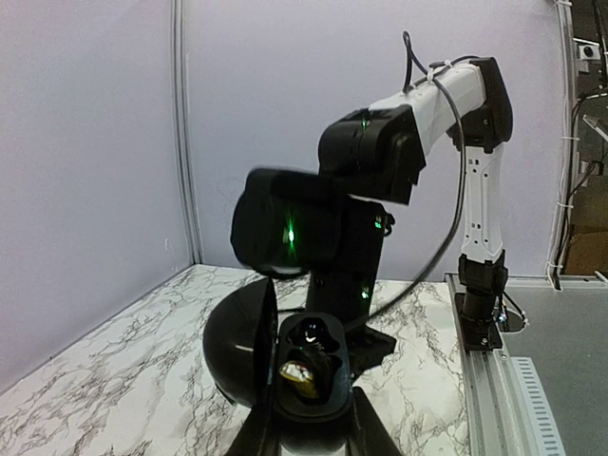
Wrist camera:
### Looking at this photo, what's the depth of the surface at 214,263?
97.3 cm

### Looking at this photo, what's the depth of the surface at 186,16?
76.0 cm

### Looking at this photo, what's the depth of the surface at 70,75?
49.0 cm

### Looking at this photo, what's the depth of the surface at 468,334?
49.6 cm

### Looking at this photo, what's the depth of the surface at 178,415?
36.6 cm

